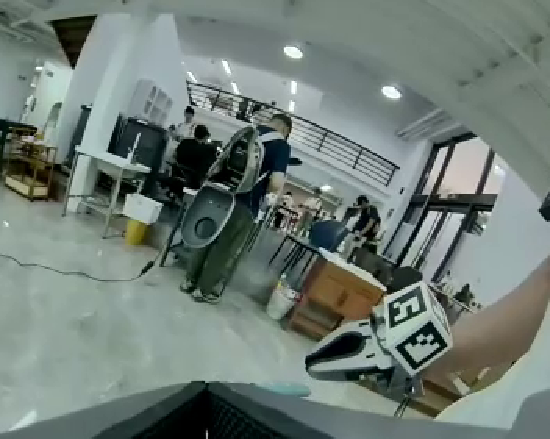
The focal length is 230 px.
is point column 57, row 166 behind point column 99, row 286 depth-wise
yes
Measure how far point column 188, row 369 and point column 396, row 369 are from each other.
1.14 meters
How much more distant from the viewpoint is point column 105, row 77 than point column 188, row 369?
1.09 meters
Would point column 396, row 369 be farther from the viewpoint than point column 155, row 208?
no
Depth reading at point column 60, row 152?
2.35 meters
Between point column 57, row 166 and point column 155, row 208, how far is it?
1.77 meters
